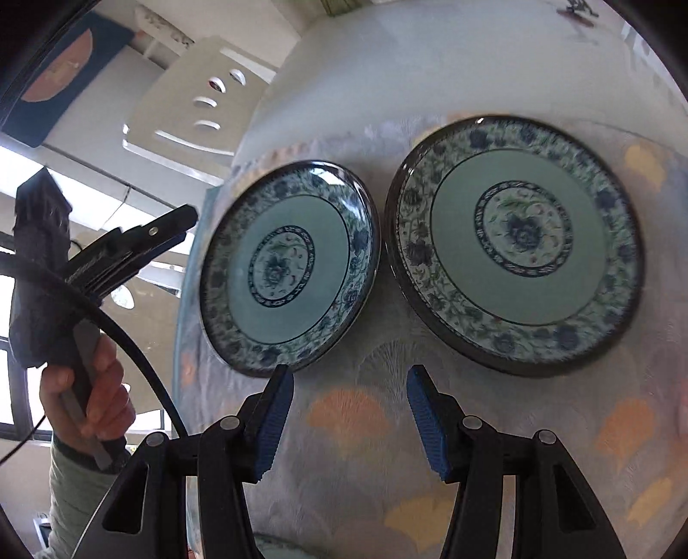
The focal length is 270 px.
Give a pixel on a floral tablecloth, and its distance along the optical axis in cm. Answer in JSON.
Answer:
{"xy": [353, 422], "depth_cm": 18.5}

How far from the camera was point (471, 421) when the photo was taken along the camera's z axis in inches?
2.90

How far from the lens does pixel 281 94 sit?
1.102 feet

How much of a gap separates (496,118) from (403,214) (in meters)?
0.117

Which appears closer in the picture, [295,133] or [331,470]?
[331,470]

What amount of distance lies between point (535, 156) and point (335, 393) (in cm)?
24.1

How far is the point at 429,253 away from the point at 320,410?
142 millimetres

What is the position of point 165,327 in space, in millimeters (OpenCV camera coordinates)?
(-327, 44, 400)

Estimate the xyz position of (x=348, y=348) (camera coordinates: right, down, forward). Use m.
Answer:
(0.002, 0.033, 0.194)

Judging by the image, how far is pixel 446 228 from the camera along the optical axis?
0.537ft

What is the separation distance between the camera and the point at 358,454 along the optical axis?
0.178 metres

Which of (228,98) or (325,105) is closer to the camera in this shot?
(325,105)

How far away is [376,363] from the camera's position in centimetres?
18.4

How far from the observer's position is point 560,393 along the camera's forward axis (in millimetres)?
121

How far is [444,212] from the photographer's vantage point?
166 millimetres

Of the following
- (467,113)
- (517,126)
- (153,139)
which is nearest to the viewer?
(517,126)

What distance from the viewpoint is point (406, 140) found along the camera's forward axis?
199mm

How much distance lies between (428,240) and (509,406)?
0.122m
